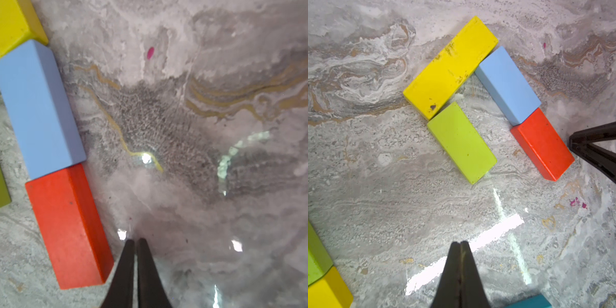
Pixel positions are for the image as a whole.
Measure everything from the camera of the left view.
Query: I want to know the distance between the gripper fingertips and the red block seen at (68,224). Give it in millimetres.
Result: 38
